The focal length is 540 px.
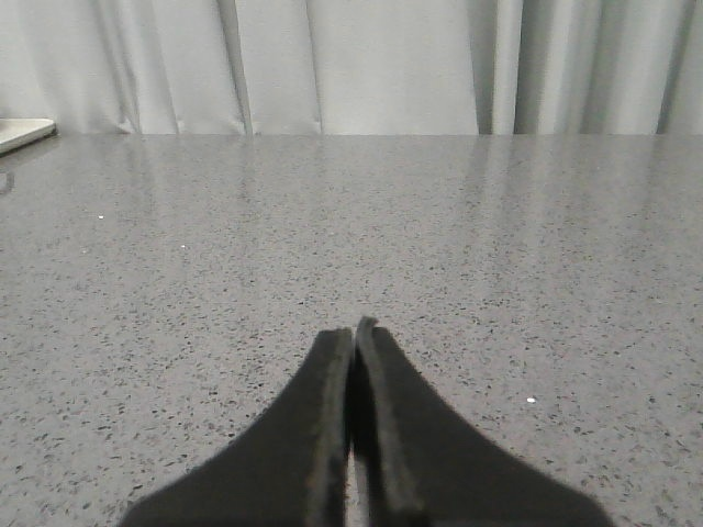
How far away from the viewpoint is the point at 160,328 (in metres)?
0.282

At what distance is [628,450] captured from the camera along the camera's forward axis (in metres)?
0.203

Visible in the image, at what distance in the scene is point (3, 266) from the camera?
1.156 feet

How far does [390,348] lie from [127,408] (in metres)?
0.164

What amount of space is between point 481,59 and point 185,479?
0.663 m

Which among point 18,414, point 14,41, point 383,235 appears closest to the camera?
point 18,414

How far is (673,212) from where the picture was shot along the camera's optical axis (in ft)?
1.391

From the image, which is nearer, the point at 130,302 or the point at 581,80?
the point at 130,302

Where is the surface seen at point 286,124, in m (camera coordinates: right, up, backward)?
(-0.084, 0.144, -0.679)

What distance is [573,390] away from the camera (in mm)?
234

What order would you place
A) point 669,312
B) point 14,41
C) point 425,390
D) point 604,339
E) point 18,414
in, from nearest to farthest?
point 425,390 < point 18,414 < point 604,339 < point 669,312 < point 14,41

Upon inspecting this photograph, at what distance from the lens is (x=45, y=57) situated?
2.184ft

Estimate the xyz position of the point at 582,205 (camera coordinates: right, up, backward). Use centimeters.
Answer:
(18.7, 2.7, -43.9)

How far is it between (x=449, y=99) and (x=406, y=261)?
369 mm

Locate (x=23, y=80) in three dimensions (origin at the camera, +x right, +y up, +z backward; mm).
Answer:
(-413, 199, -682)

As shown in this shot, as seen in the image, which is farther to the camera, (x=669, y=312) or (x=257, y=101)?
(x=257, y=101)

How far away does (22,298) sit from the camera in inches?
12.38

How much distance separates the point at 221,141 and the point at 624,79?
49.4 centimetres

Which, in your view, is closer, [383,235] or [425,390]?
[425,390]

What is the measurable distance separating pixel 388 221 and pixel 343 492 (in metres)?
0.339

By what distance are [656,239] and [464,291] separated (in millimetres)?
162

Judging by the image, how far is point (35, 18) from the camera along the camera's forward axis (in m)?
0.646

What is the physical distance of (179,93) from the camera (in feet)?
2.195
